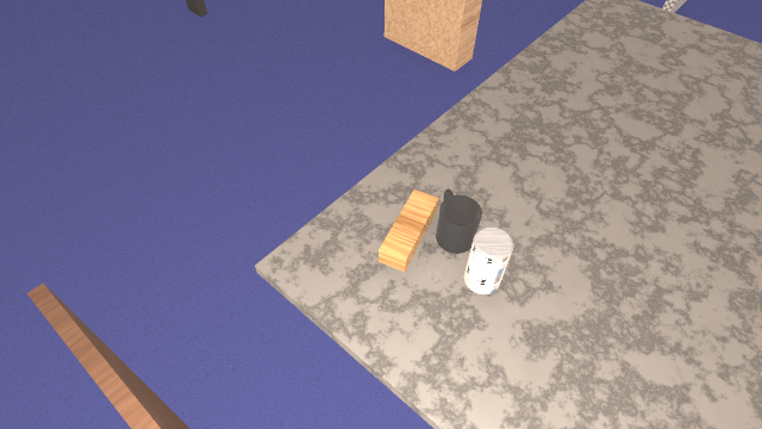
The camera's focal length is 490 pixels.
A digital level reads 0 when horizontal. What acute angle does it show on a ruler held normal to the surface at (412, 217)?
90 degrees
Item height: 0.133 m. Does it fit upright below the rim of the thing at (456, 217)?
no
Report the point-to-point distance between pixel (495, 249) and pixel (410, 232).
0.180 m
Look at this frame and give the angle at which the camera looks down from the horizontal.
51 degrees
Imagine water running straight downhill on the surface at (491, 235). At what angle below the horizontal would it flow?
1 degree
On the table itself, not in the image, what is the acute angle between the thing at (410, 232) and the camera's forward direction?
25 degrees
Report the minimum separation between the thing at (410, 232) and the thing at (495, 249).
0.101 m
